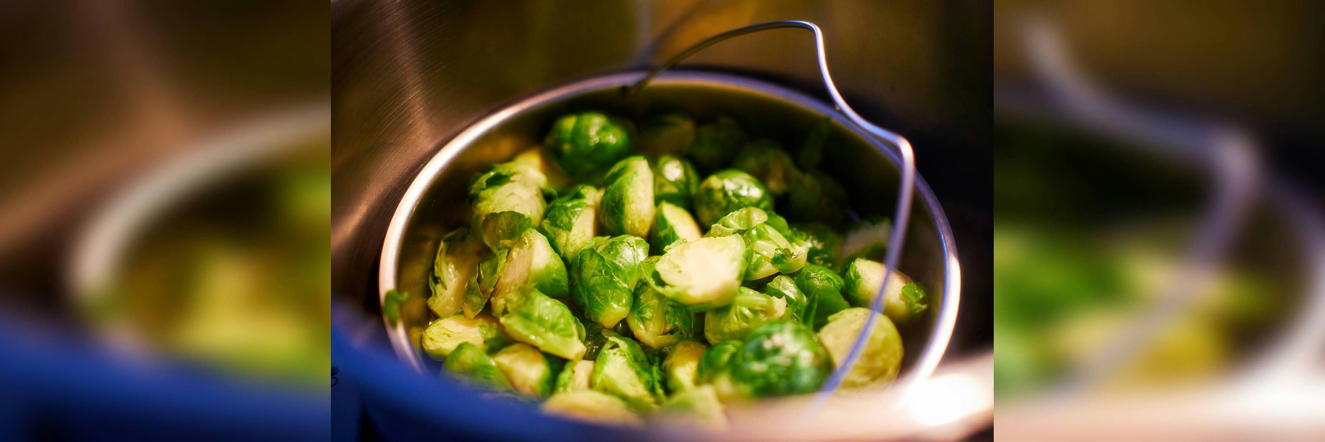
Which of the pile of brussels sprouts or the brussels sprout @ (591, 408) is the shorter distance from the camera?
brussels sprout
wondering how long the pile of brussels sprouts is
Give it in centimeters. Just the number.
17.2
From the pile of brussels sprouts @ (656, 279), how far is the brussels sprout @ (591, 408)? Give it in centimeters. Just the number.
5.3
